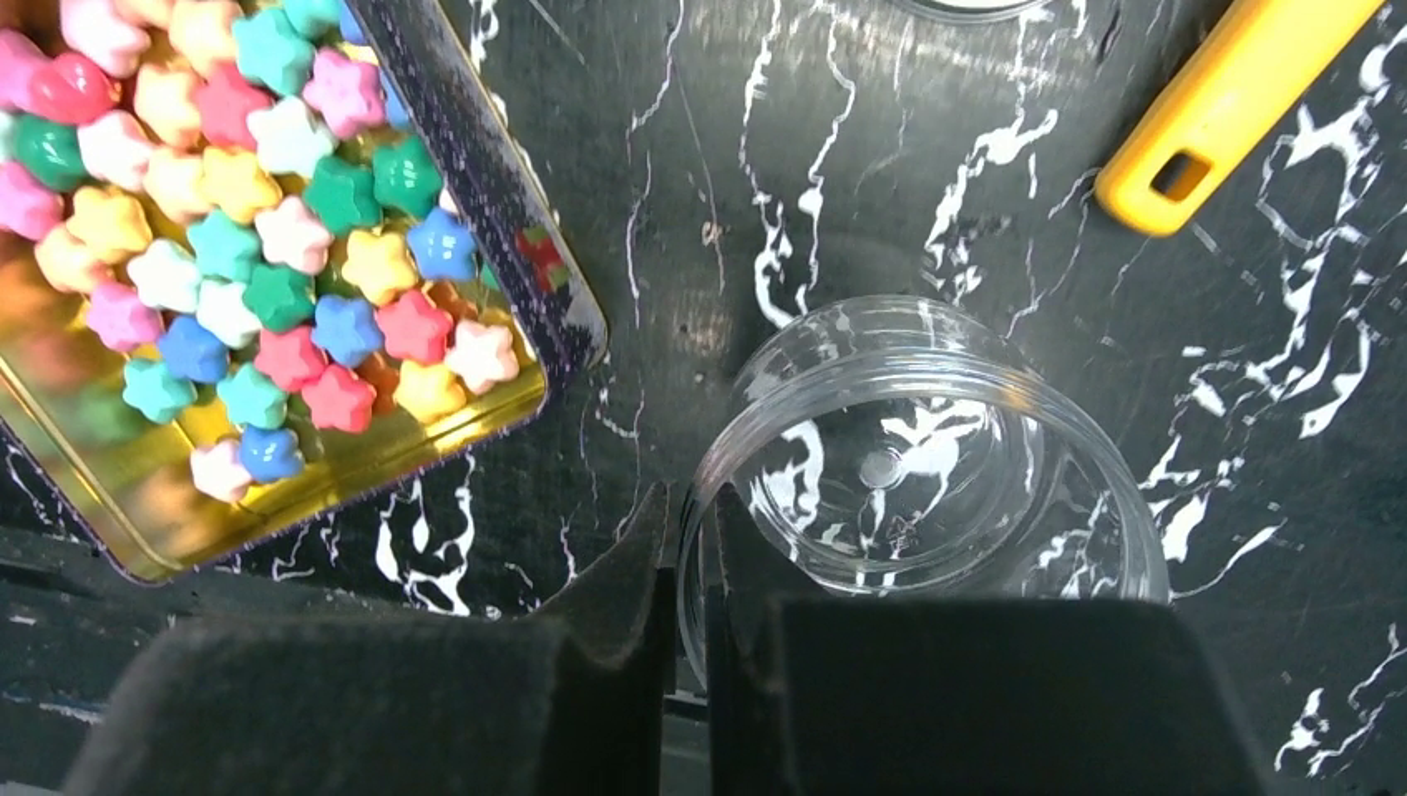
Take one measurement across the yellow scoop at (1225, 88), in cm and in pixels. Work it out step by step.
True size: about 2.5 cm
Edge pixels: (1191, 58), (1269, 128)
Apparent size = sqrt((1269 - 1191)^2 + (128 - 58)^2) = 105 px
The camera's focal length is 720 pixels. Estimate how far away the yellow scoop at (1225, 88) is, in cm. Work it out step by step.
Distance = focal length * true size / apparent size = 720 * 2.5 / 105 = 17.1 cm
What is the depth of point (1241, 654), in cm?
24.9
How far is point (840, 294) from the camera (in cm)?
22.6
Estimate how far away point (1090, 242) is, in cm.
21.1
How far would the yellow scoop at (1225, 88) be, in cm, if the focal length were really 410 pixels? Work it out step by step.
Distance = focal length * true size / apparent size = 410 * 2.5 / 105 = 9.8 cm
